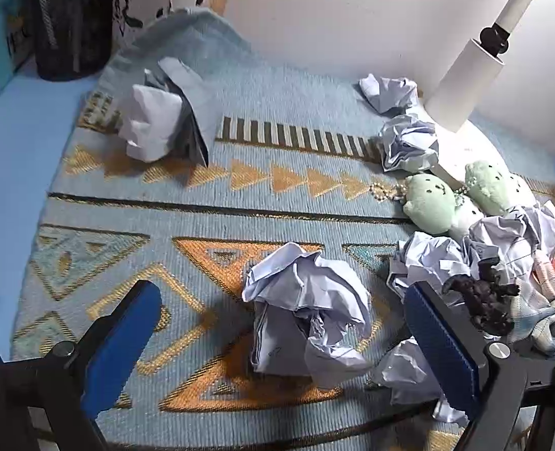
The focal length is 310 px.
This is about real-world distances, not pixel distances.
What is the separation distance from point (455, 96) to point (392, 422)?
0.303m

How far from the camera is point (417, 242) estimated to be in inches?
6.31

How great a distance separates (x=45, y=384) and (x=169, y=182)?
0.481 ft

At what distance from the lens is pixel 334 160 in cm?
23.7

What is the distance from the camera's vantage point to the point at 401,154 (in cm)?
23.5

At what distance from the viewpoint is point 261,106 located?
250 mm

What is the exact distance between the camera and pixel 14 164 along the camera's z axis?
0.501 ft

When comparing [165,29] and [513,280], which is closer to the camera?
[513,280]

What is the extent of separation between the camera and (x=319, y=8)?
252 millimetres

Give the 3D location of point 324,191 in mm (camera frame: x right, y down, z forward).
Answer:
(33, -24, 217)

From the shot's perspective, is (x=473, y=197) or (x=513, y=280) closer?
(x=513, y=280)

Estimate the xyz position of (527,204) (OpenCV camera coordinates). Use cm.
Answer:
(23.1, -1.3, 22.2)

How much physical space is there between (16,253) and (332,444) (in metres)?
0.190

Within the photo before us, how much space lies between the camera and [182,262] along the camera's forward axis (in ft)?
0.521

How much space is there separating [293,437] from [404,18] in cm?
37.4

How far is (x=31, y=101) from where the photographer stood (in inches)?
7.25

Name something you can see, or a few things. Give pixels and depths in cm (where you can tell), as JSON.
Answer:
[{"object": "mesh pen holder", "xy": [71, 18]}, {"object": "crumpled paper ball", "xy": [310, 309], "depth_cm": 11.2}, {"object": "white desk lamp", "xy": [468, 89], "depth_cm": 25.9}]

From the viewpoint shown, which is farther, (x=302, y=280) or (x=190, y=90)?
(x=190, y=90)
